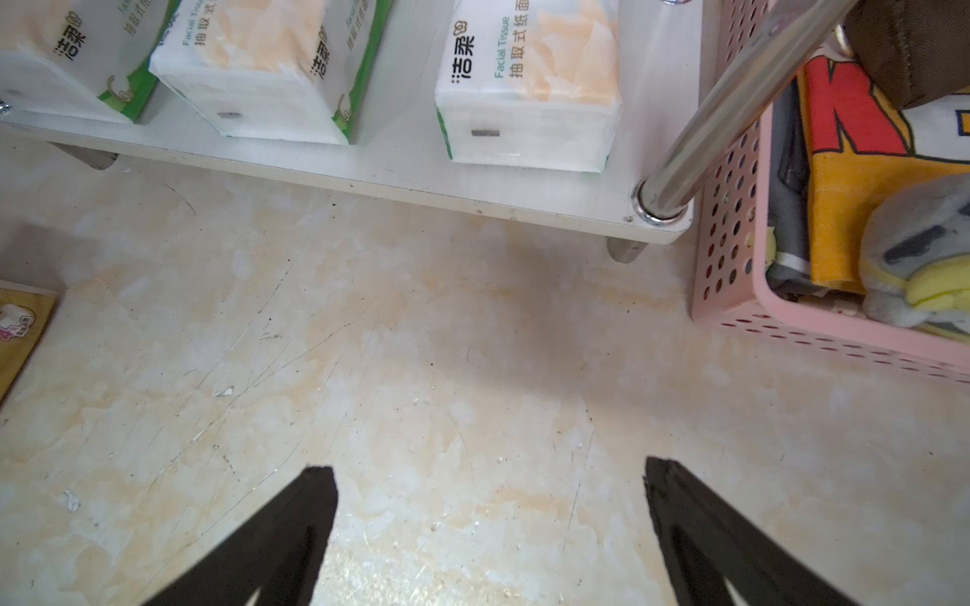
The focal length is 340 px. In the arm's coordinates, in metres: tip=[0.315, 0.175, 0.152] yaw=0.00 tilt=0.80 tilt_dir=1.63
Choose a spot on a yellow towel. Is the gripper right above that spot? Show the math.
Yellow towel: at (877, 148)
Going straight down, the gripper lands at: (500, 454)
Gap right in the picture ≈ 0.213 m
Gap up in the picture ≈ 0.156 m
Picture right, in the arm's axes = (cos(yaw), sin(yaw)) = (cos(0.00), sin(0.00)) = (1.000, 0.000)
Picture up, in the arm's axes = (-sin(yaw), cos(yaw)) = (0.000, 1.000)
Move = gap right × picture right + gap up × picture up = 0.213 × (1.000, 0.000) + 0.156 × (0.000, 1.000) = (0.213, 0.156) m
Goal = tip + move = (0.315, 0.175) + (0.213, 0.156) = (0.528, 0.331) m
Length of the move = √(0.213² + 0.156²) = 0.264 m
Lined up (within 0.02 m)? 0.264 ≥ 0.02, so no
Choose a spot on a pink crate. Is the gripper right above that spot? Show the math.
Pink crate: at (735, 301)
Going straight down, the gripper lands at: (500, 454)
Gap right in the picture ≈ 0.132 m
Gap up in the picture ≈ 0.079 m
Picture right, in the arm's axes = (cos(yaw), sin(yaw)) = (cos(0.00), sin(0.00)) = (1.000, 0.000)
Picture up, in the arm's axes = (-sin(yaw), cos(yaw)) = (0.000, 1.000)
Move = gap right × picture right + gap up × picture up = 0.132 × (1.000, 0.000) + 0.079 × (0.000, 1.000) = (0.132, 0.079) m
Goal = tip + move = (0.315, 0.175) + (0.132, 0.079) = (0.447, 0.254) m
Length of the move = √(0.132² + 0.079²) = 0.154 m
Lined up (within 0.02 m)? 0.154 ≥ 0.02, so no
